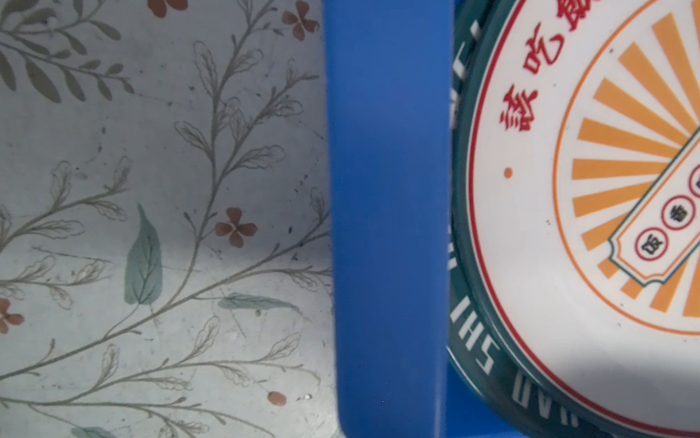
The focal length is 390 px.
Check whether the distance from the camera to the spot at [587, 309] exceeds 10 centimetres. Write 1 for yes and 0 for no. 1
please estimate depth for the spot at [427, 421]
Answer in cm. I'd say 6.4 centimetres.
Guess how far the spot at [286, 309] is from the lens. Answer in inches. Close to 6.4 inches.
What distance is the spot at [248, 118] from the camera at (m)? About 0.158 metres from the camera.
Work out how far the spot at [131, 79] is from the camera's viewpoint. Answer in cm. About 15.7 centimetres from the camera.
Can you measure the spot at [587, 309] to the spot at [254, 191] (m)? About 0.138 metres, straight-line.
